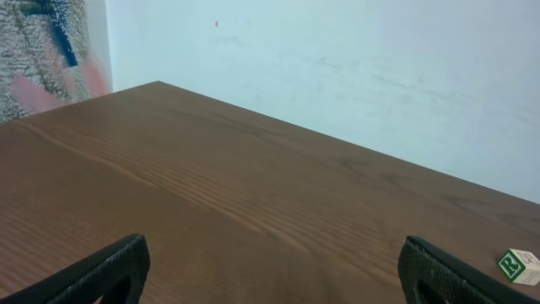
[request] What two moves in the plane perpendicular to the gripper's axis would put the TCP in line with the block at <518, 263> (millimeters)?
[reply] 305 mm right, 198 mm down
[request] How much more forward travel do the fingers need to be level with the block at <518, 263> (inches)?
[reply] 6.7 in
